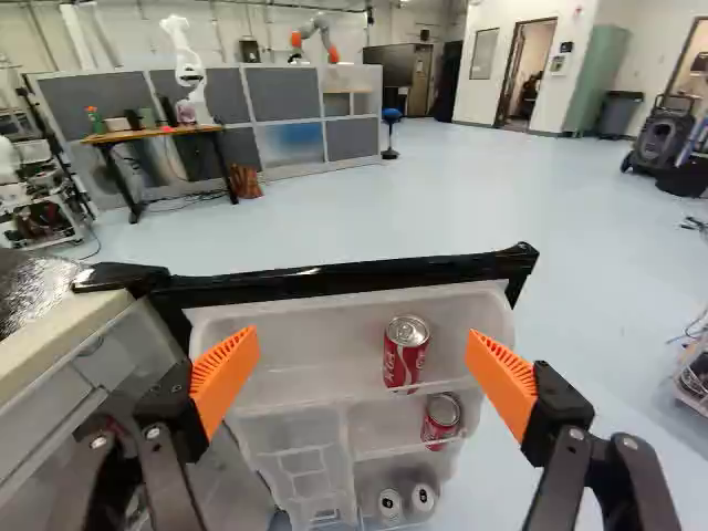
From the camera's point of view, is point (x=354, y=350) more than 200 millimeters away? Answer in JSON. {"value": true}
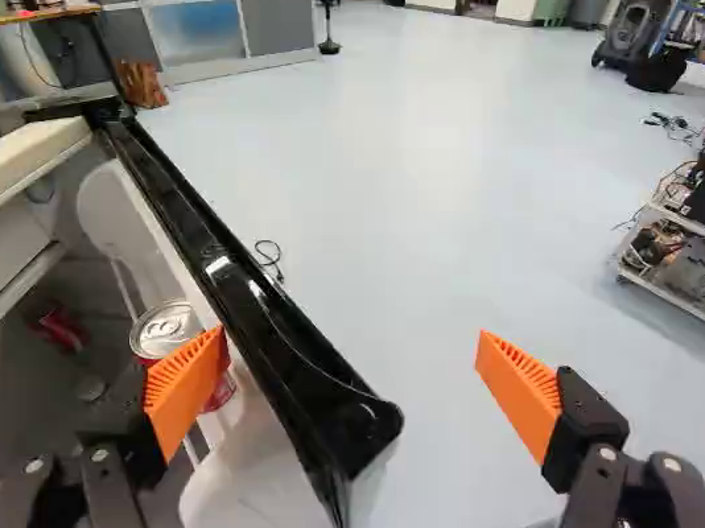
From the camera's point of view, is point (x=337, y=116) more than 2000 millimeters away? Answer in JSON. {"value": true}
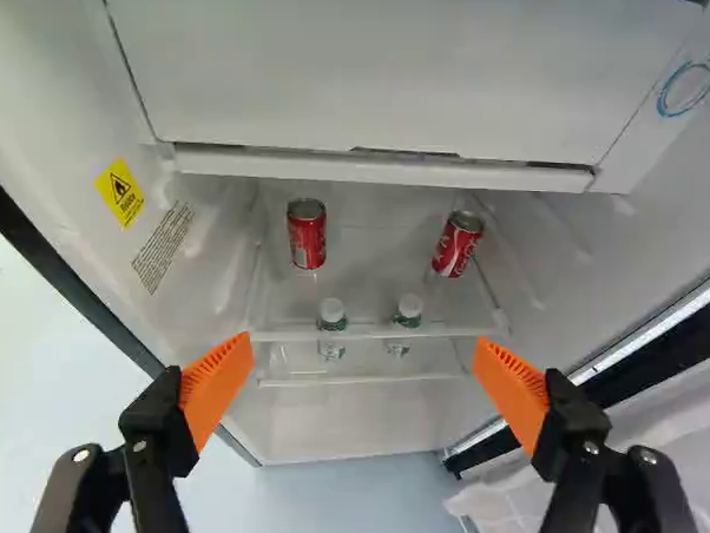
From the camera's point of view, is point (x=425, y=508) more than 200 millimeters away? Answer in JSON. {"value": true}
